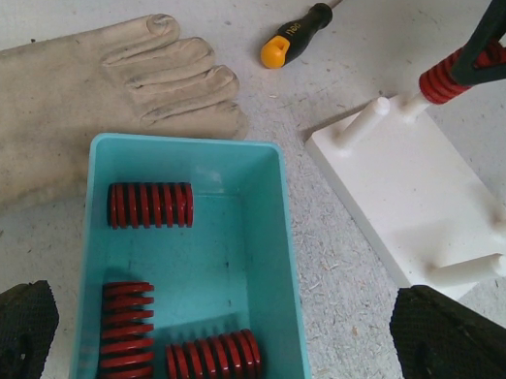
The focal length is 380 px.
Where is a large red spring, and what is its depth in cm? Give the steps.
Location: (226, 359)
Endpoints: (168, 374), (260, 355)
Apparent size = sqrt((260 - 168)^2 + (374 - 355)^2) = 94 px
Real size: about 5.2 cm
Distance from the camera = focal length * real size / apparent size = 380 * 5.2 / 94 = 21.0 cm
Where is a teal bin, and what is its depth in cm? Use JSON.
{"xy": [222, 273], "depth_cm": 25.6}
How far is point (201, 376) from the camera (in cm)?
20.2
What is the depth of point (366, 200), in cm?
29.1
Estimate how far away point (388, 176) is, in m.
0.302
